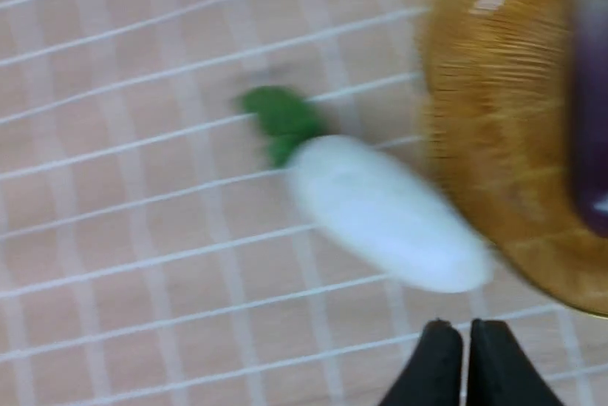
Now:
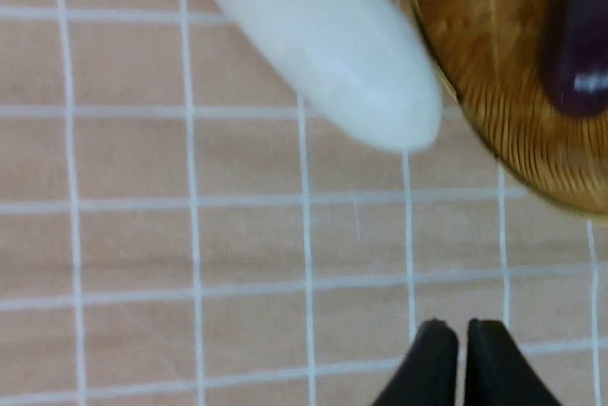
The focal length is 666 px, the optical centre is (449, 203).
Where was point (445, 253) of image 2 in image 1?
hidden
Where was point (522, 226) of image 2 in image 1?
[584, 331]
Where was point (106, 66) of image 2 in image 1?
[256, 272]
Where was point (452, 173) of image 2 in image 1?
[514, 297]
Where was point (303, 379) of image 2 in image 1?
out of view
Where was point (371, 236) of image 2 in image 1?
hidden
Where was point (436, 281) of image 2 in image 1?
hidden
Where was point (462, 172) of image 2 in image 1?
[523, 295]
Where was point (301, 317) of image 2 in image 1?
out of view
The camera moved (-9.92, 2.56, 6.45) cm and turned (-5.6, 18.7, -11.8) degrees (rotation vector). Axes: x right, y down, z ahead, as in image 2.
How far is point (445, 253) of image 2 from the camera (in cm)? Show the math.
Same point in image 1: hidden, so can't triangulate
Depth by eye ≈ 32.2 cm
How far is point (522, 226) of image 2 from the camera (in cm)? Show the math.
Same point in image 1: (584, 331)
Lens distortion: small
Corrected for the turn = (584, 331) rotated by (5.6, -18.7, 11.8) degrees = (344, 266)
Disparity in x = 344 - 522 = -178 px
Pixels from centre = 344 - 449 = -105 px
Depth = (focal length · move right - pixels from centre · move ahead) / disparity = (666 · (-9.92) - (-105) · 6.45) / (-178) = (-6606.72 - (-677.25)) / (-178) = -5929.47 / (-178) = 33.3 cm
